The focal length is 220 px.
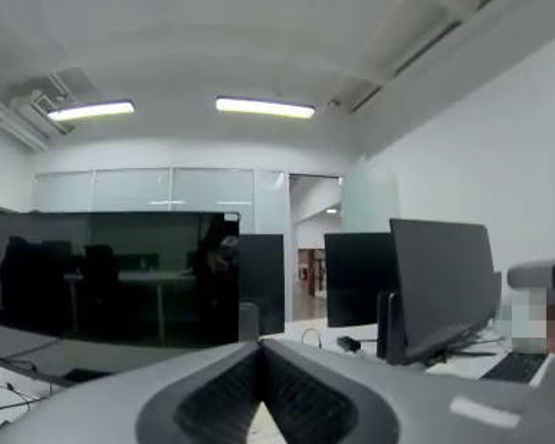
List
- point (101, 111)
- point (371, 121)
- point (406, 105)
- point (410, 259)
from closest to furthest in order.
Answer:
point (410, 259)
point (101, 111)
point (406, 105)
point (371, 121)

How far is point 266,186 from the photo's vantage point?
3036mm

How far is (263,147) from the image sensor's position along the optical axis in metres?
3.119

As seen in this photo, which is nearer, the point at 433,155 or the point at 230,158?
the point at 433,155

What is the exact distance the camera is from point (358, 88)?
3.071 meters

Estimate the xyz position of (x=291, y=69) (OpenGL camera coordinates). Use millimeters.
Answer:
(223, 2052, -2631)

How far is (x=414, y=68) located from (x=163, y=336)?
3448mm

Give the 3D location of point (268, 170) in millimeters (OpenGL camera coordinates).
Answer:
(-126, 745, -3078)

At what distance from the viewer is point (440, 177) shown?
2.000 m

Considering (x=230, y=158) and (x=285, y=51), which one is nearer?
(x=285, y=51)

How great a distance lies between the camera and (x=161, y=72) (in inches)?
95.05

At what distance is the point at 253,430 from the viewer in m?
0.312

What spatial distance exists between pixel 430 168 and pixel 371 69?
1561mm

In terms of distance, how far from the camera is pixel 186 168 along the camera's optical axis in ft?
9.109

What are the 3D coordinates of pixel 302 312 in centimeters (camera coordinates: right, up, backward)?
(37.7, -128.5, -293.4)

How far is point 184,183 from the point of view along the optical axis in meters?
2.742

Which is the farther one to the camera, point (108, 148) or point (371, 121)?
point (371, 121)

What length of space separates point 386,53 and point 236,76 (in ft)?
6.560

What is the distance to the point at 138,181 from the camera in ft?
8.468

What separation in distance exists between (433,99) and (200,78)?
116.26 inches

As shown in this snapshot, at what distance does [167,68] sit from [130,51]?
602mm

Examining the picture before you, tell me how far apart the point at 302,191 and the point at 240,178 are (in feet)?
3.431

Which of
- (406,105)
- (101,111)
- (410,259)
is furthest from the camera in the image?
(406,105)
